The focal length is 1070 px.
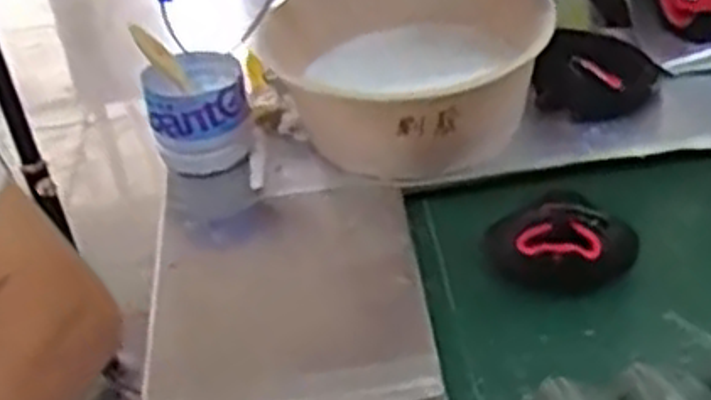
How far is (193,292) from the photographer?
39.84 inches

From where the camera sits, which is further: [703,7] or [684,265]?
[703,7]

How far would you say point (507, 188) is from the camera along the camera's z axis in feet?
3.584

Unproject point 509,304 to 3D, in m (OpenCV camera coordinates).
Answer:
(0.144, 0.098, 0.994)

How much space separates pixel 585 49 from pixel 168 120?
0.455 m

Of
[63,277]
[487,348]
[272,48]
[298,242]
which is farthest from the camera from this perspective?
[272,48]

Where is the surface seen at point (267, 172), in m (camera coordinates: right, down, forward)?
(-0.092, -0.029, 1.148)

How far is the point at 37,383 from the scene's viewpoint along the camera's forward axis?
0.749 m

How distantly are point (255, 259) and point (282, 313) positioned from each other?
8.3 cm

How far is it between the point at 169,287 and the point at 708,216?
1.704ft

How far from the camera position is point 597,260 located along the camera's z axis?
0.980 meters

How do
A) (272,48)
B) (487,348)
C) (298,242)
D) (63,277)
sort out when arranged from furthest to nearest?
(272,48) → (298,242) → (487,348) → (63,277)

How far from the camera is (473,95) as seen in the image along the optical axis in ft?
3.350

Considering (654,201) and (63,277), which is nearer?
(63,277)

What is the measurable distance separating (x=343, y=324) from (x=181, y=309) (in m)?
0.149

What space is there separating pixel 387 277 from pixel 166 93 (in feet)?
0.990

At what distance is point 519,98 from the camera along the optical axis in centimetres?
109.4

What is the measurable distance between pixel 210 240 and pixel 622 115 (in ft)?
1.495

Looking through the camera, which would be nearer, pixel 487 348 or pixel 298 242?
pixel 487 348

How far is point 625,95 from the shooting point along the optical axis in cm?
115.3

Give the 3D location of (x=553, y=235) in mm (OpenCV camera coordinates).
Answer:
(178, 32, 950)

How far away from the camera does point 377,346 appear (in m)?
0.952

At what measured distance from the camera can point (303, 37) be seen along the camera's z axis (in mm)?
1236
